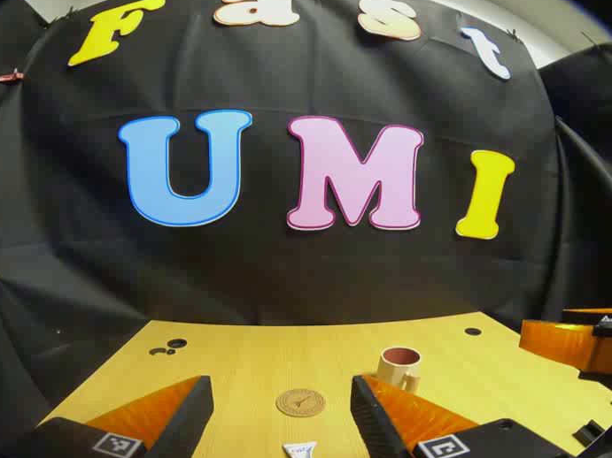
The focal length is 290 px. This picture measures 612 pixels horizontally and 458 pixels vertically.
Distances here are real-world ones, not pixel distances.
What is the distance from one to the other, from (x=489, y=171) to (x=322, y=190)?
0.527 metres

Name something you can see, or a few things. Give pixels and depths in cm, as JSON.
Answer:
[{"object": "desktop", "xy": [251, 354], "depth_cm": 57.7}, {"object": "coaster", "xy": [300, 402], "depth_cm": 41.1}]

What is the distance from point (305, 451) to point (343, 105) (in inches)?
32.11

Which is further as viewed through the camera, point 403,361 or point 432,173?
point 432,173

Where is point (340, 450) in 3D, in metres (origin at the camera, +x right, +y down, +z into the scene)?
(0.059, 0.361, 0.289)

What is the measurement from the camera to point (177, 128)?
615 mm

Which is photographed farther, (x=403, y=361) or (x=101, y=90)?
(x=101, y=90)

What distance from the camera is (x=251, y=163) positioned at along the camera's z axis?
0.665 metres

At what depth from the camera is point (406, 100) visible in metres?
0.664

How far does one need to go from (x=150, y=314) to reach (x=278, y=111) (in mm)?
725

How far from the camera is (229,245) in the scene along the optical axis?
697 mm

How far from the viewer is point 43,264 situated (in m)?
0.520

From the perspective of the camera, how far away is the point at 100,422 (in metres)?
0.066

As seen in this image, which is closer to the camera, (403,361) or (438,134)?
(403,361)

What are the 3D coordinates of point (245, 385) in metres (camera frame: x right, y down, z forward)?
(-0.111, 0.336, 0.454)

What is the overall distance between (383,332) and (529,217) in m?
0.694

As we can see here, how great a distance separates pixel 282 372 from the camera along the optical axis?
510mm

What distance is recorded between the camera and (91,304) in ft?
1.980
